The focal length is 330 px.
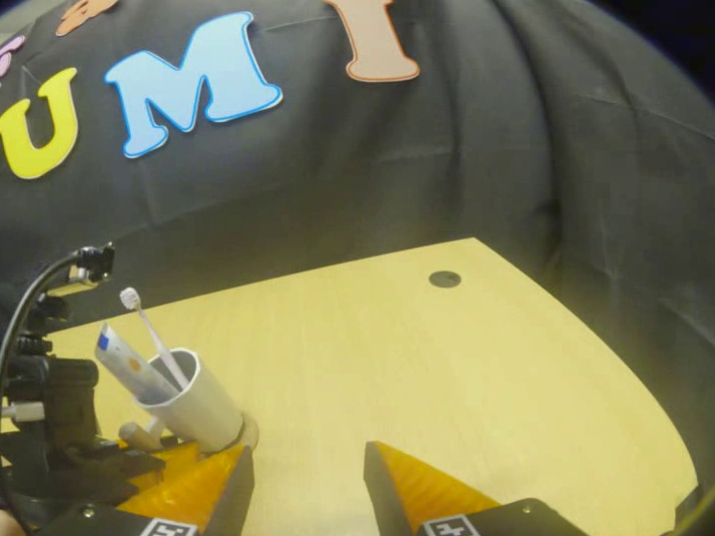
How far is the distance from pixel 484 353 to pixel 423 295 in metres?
0.154

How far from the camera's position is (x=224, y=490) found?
0.274 ft

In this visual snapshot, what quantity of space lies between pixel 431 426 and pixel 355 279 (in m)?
0.328

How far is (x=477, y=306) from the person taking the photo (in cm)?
42.3

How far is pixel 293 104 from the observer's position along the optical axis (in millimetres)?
502

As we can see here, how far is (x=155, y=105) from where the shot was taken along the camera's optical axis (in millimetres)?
462

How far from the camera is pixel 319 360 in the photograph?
1.223 feet

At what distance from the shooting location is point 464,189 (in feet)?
1.964

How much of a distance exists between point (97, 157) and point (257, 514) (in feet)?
2.481

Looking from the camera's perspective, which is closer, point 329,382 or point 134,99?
point 329,382

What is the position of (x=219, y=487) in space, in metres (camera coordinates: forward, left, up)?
(0.085, 0.049, -0.092)

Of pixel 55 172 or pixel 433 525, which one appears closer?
pixel 433 525

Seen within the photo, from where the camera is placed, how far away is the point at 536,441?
0.220 metres

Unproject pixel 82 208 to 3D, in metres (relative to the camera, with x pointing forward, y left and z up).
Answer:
(0.508, 0.592, 0.183)

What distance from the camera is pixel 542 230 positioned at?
2.104 ft

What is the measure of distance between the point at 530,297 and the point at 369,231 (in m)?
0.332

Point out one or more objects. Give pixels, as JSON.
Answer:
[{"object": "toothbrush", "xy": [147, 326]}]

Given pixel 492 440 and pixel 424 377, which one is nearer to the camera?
pixel 492 440
